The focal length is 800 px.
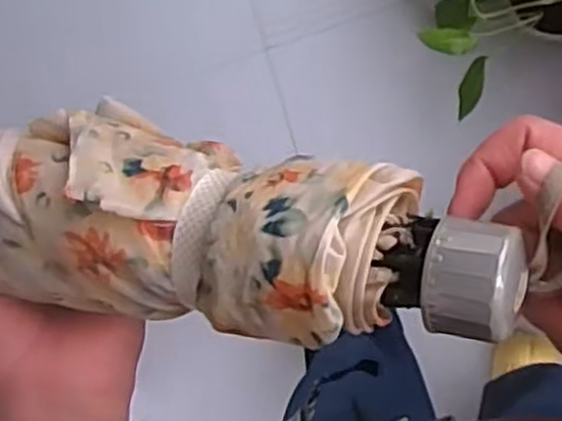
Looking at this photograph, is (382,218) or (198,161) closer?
(382,218)

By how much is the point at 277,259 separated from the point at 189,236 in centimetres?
4.1

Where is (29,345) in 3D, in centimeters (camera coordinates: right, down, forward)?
(-10.0, 5.4, 31.5)

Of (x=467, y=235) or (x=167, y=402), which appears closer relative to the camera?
(x=467, y=235)

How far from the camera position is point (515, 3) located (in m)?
1.191

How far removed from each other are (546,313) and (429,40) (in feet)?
3.123

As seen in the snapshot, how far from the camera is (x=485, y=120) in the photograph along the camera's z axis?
1216mm

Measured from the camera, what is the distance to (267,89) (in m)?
1.321

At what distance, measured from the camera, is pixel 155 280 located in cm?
28.7

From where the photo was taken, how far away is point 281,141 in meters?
1.276

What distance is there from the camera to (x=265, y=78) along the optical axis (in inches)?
52.45

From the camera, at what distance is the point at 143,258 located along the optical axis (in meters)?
0.283

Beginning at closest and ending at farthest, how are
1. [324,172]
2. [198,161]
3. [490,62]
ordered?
[324,172] < [198,161] < [490,62]

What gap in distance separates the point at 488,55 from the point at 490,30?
0.125 feet

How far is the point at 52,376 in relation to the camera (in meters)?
0.313

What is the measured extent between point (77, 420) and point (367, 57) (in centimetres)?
112.0

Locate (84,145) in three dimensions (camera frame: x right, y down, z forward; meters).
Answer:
(-0.073, -0.024, 0.296)

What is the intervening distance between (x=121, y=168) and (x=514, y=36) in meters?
0.983

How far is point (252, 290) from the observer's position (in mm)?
264

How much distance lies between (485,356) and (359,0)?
660mm

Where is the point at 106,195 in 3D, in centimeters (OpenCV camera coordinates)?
(-6.1, -0.5, 27.8)

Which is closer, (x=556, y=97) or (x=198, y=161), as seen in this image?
(x=198, y=161)

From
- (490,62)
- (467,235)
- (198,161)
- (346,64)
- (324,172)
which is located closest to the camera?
(467,235)
